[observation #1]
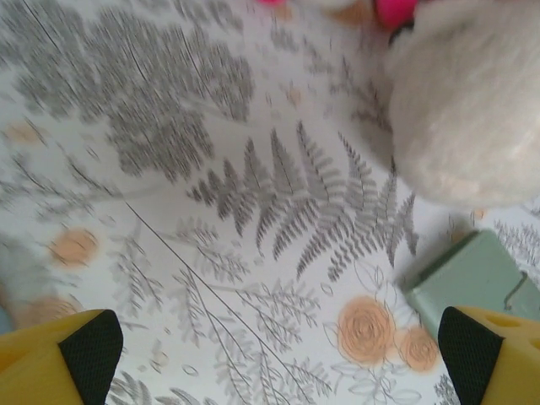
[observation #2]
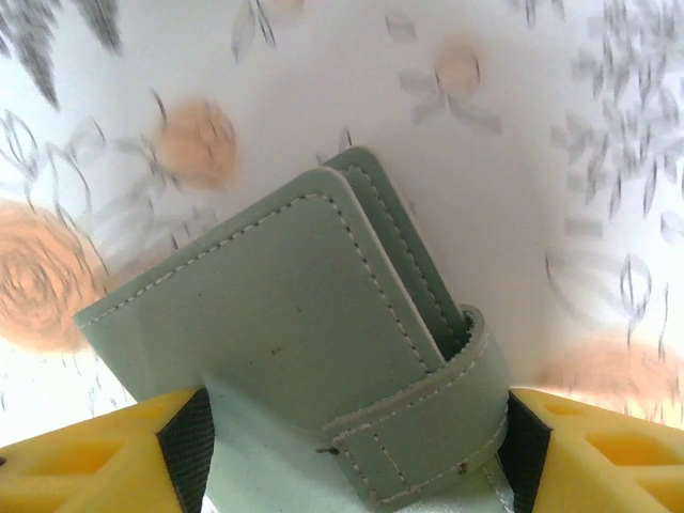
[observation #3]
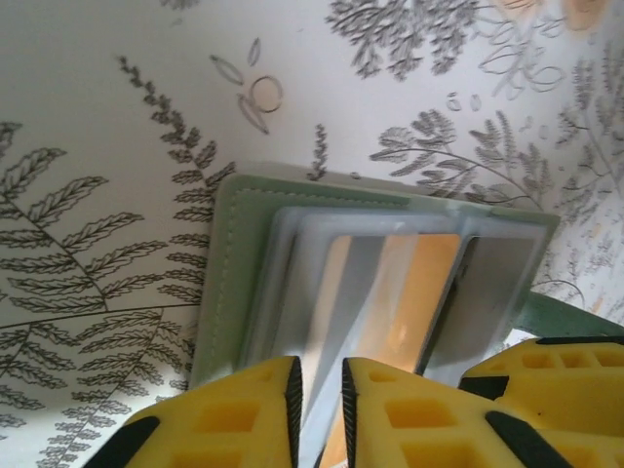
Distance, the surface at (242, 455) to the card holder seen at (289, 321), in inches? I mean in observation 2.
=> 1.4 in
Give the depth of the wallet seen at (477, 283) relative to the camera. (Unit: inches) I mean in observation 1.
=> 8.2 in
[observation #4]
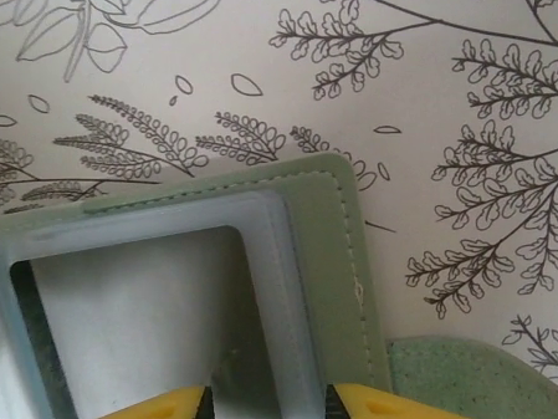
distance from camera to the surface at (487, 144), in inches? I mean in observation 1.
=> 5.7 in
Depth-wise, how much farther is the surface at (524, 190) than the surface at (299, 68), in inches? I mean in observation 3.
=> 2.9 in
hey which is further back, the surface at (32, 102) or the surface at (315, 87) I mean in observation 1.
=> The surface at (315, 87)
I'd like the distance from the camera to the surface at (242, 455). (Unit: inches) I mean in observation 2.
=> 3.6 in
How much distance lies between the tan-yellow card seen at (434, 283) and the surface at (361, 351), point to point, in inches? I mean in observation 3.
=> 1.3 in
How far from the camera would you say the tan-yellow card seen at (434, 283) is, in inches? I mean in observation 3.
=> 4.9 in
